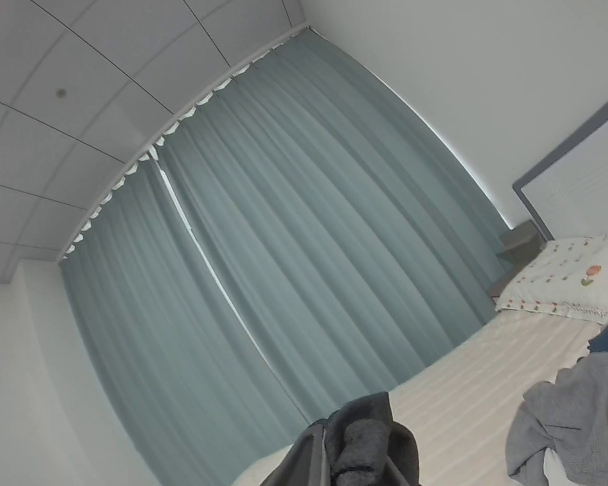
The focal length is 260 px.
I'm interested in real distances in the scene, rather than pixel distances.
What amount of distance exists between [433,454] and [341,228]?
1268mm

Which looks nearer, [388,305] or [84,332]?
[388,305]

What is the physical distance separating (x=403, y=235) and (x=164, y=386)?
6.522ft

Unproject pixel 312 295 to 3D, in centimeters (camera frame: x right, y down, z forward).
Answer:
(5.0, 30.8, 154.9)

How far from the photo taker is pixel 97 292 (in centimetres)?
204.4

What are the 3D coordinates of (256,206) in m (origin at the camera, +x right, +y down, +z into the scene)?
(-0.312, -0.240, 1.755)

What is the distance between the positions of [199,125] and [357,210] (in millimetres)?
1463

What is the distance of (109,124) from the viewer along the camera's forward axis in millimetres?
1739

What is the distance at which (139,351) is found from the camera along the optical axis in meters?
1.804

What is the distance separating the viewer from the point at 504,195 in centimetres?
122.9

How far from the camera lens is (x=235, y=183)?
1832 mm

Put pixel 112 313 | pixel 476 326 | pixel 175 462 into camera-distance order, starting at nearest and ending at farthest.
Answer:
pixel 476 326
pixel 175 462
pixel 112 313

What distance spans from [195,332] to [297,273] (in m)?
0.841

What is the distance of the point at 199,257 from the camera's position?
179.7 cm

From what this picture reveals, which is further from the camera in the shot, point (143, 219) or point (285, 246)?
point (143, 219)

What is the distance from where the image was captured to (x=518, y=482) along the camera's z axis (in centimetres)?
23.5

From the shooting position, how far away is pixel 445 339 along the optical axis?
51.39 inches

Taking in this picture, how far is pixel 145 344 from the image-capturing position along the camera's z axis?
70.82 inches

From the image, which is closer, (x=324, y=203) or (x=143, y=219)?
(x=324, y=203)

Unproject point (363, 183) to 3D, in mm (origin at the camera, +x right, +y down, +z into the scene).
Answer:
(361, -369, 1606)

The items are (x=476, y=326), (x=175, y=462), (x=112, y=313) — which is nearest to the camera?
(x=476, y=326)

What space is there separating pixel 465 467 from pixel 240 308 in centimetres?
148.8

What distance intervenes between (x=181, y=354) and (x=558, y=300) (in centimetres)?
210.6
